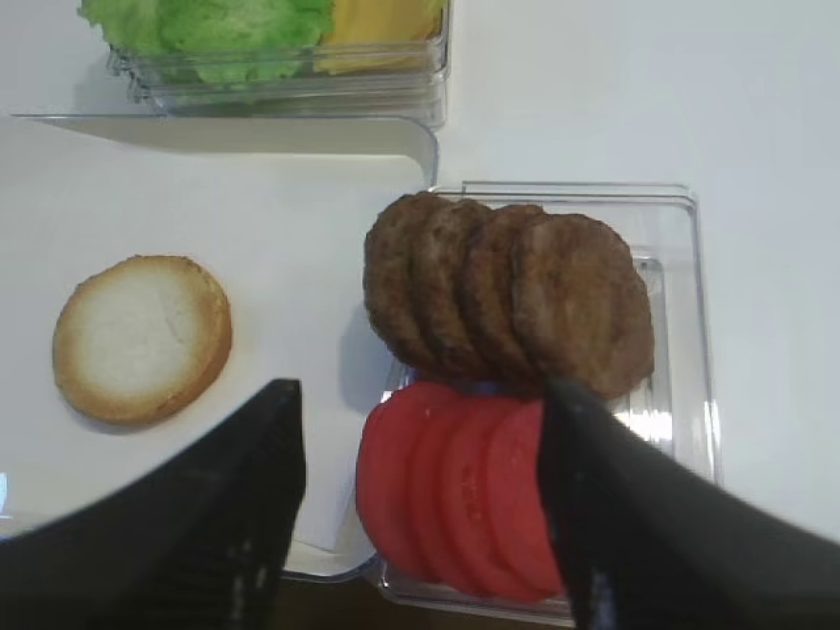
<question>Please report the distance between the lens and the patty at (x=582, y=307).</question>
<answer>Around 11.6 inches.</answer>
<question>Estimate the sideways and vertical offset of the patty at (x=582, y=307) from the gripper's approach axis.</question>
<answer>2.9 inches right and 1.8 inches down.</answer>
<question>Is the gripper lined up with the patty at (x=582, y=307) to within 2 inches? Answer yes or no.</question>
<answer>No.</answer>
